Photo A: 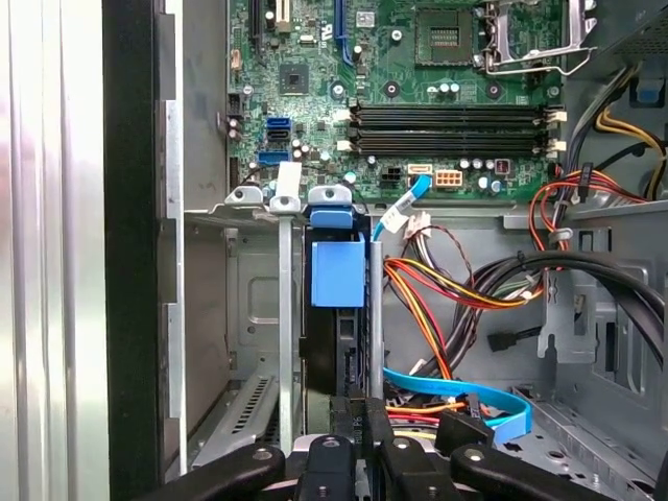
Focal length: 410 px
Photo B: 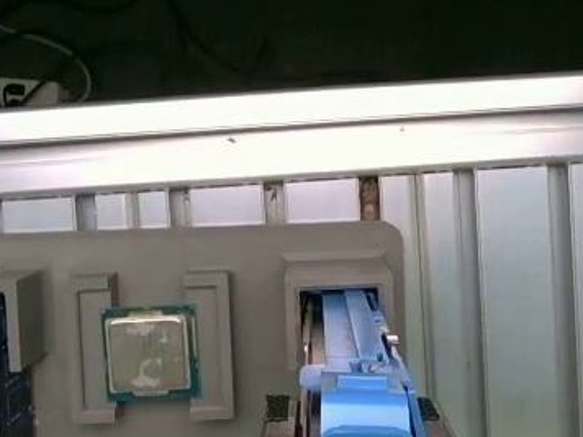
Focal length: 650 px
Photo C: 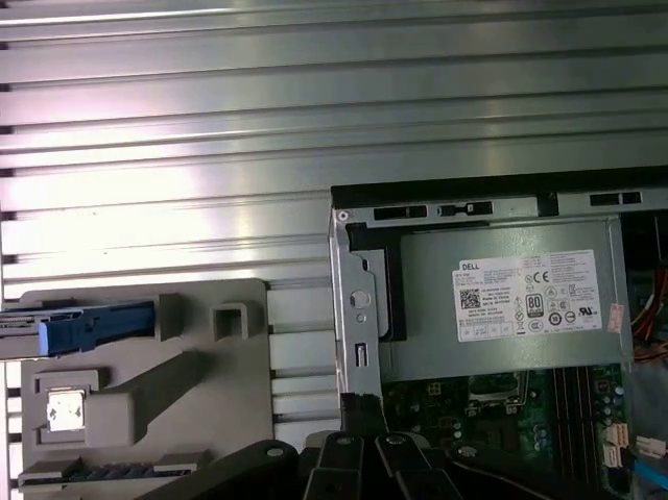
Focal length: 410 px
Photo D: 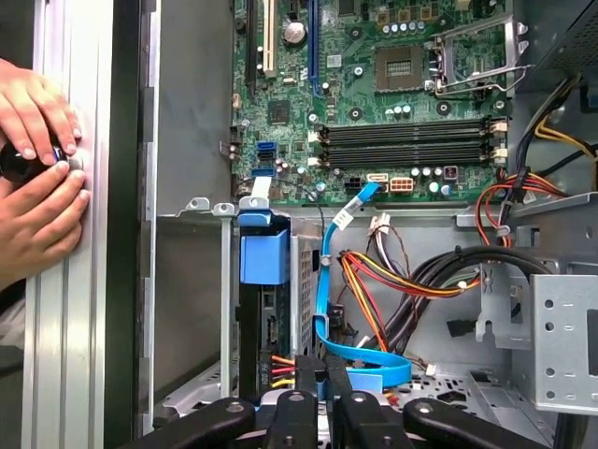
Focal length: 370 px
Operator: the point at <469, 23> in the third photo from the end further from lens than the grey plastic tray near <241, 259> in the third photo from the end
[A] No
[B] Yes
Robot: B
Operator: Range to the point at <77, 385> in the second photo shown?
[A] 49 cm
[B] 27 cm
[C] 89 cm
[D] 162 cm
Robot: B
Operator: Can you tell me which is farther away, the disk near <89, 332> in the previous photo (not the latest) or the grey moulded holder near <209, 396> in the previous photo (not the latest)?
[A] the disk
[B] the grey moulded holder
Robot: B
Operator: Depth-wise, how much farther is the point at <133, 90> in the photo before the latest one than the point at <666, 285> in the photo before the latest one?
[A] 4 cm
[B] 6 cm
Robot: B
